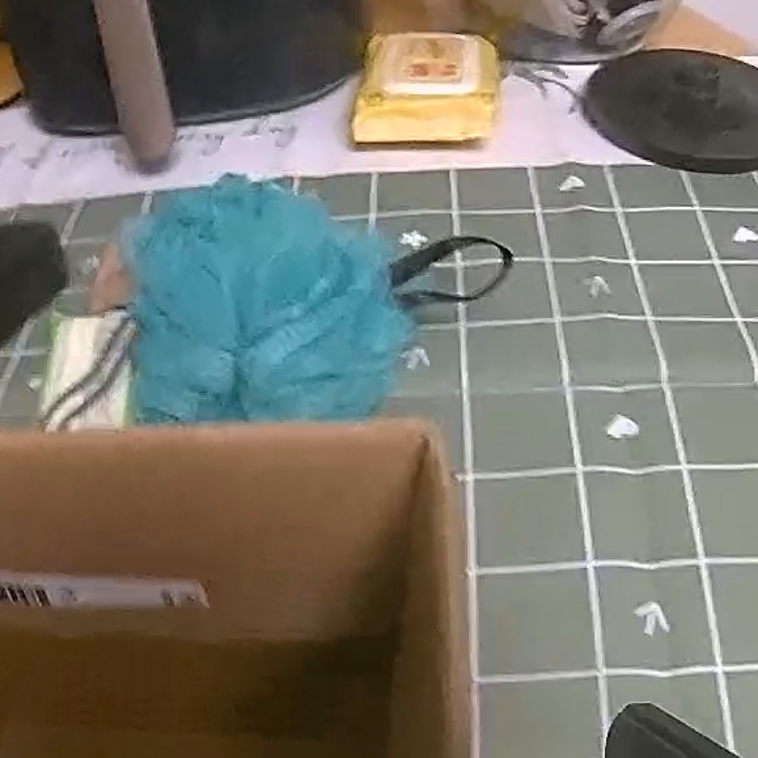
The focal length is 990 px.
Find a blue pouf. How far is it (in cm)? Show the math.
Pixel: (259, 325)
Edges: (128, 303), (400, 296)
Size in the image = √((400 - 128)² + (303 - 296)²) = 272 px
True size ≈ 11.8 cm
Depth = focal length · true size / size in the image = 990 · 11.8 / 272 = 42.9 cm
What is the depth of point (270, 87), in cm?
63.6
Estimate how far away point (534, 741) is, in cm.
34.5
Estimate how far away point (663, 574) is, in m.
0.380
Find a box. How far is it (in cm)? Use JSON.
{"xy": [443, 613], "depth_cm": 19.7}
